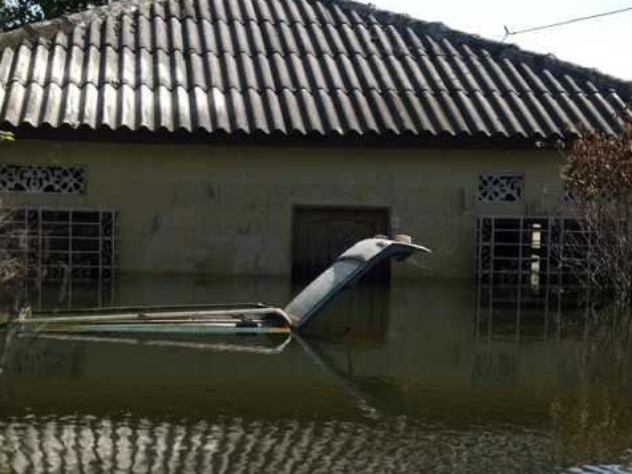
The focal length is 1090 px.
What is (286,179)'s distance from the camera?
1560 cm

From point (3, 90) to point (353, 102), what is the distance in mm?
4920

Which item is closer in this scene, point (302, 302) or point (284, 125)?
point (302, 302)

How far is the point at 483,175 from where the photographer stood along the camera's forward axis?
53.0 ft

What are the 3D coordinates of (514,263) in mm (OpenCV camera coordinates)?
(2958, 396, 16405)

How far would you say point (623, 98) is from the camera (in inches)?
681

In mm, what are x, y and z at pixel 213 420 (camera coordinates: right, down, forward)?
(-675, 1201, 7133)

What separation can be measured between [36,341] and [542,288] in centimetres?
859

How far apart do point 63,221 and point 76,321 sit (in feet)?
16.9

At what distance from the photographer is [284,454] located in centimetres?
642

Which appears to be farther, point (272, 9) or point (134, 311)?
point (272, 9)

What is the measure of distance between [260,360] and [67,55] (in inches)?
332

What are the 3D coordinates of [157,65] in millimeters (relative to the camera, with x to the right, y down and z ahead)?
(-2347, -2533, 16062)

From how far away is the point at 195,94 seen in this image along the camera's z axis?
50.3 ft

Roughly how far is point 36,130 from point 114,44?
2.78 meters

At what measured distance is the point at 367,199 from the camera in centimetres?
1576

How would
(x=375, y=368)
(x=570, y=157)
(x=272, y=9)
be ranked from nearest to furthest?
(x=375, y=368), (x=570, y=157), (x=272, y=9)

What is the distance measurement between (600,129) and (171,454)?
11.3m

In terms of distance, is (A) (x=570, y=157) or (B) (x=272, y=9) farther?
(B) (x=272, y=9)

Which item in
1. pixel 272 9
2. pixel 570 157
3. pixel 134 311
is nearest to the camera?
pixel 134 311

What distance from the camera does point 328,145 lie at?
599 inches

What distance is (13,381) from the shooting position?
809cm

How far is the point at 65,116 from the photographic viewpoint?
14.3 metres
